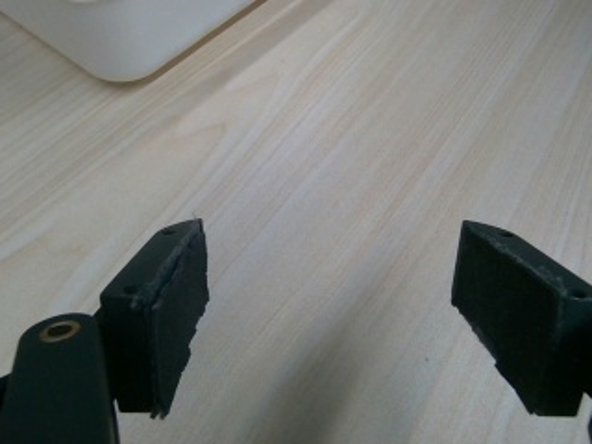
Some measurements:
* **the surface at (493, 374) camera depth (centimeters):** 13.8
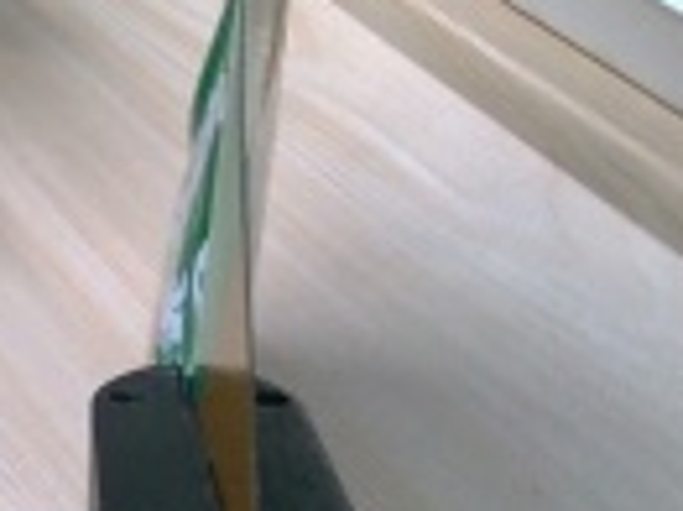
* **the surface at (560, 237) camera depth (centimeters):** 30.7
